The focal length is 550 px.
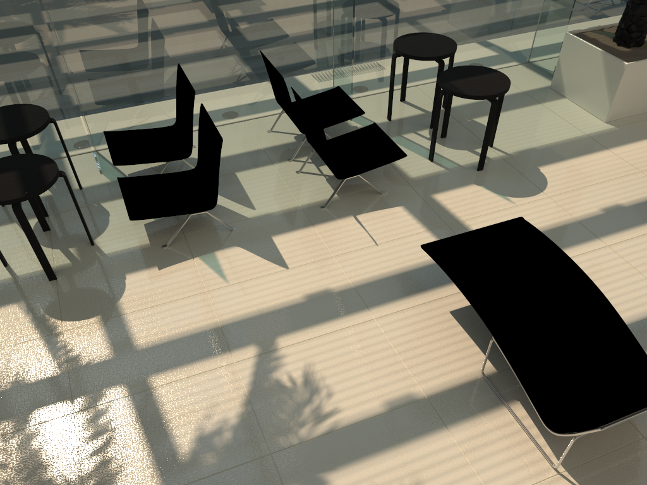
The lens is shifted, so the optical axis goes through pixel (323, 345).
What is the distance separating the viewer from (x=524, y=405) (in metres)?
3.73

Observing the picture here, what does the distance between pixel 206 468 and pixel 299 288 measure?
1.73m

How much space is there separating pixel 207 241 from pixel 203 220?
324 millimetres

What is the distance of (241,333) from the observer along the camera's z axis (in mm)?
4207

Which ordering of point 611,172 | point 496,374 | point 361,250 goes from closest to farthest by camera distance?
1. point 496,374
2. point 361,250
3. point 611,172

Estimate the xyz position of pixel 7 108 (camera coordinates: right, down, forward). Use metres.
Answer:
(-2.90, -2.18, 5.06)

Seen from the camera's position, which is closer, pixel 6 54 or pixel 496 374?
pixel 496 374

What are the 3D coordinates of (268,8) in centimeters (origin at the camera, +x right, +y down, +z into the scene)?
(-57, -348, 570)

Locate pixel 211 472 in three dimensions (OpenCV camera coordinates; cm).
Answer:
(-70, 80, 343)

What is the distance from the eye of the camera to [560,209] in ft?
17.1

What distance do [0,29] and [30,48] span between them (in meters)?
0.26

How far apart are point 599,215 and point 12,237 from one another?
542 centimetres

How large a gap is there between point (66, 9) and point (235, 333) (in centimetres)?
353

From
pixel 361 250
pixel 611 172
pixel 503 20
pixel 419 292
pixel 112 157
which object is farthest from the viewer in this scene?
pixel 503 20

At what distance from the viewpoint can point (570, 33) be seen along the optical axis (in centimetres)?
637

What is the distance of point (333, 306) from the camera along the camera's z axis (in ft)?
14.4

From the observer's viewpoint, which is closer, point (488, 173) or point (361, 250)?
point (361, 250)

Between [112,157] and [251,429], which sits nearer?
[251,429]

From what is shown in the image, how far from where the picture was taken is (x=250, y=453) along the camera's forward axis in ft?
11.5

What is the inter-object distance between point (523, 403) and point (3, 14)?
549 cm

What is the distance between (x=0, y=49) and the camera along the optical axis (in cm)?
506

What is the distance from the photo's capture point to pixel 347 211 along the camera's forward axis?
5234 mm
